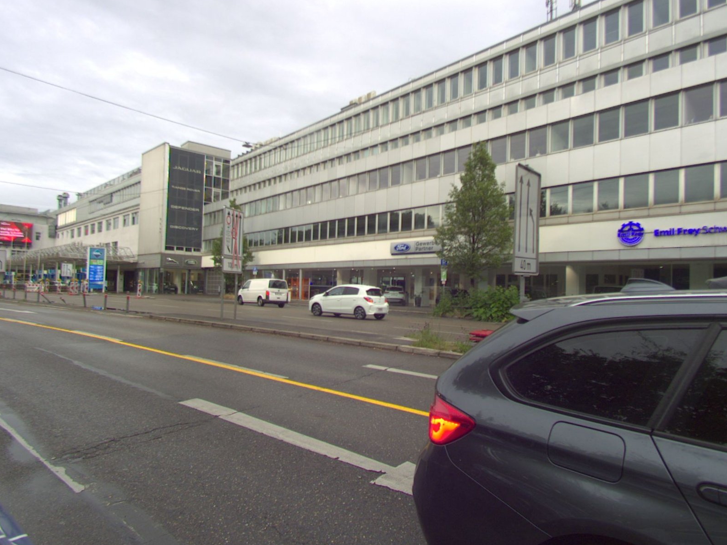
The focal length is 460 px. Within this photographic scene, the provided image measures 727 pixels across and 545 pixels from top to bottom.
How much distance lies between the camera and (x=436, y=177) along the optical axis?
37141 mm

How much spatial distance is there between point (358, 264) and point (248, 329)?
2504cm

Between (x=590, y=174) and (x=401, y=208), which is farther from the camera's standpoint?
(x=401, y=208)

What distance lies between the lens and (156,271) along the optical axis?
57286 millimetres

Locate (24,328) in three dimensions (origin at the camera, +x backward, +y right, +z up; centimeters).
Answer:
(-1325, -1017, -163)

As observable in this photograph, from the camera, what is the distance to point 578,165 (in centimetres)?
2462

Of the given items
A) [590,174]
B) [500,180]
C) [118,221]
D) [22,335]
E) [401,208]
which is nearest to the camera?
[22,335]

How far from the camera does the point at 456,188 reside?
26.4 metres

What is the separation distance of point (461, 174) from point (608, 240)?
1016 centimetres

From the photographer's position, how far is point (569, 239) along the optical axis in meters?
24.8

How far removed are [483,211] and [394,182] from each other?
49.3 ft

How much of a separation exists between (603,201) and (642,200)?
2014 mm

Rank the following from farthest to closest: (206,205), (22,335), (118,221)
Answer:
(118,221)
(206,205)
(22,335)

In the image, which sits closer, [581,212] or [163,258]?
[581,212]

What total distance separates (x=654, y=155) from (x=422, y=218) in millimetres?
17693

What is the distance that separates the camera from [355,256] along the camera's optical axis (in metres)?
37.5

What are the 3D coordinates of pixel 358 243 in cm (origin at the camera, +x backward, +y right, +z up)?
(-3736, -49, 229)

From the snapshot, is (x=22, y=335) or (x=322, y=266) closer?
(x=22, y=335)

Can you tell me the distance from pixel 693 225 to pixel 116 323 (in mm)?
24048

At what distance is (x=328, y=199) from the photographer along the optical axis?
40.9 meters

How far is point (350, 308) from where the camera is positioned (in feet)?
64.2

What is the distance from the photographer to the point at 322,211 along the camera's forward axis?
4131 cm

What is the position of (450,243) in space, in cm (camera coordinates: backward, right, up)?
(-2585, 486, 155)
